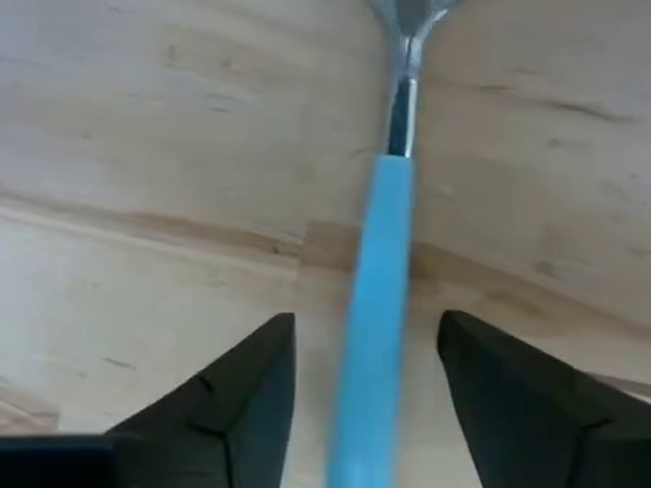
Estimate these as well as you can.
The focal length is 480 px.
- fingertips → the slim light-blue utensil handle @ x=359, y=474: 3.0 cm
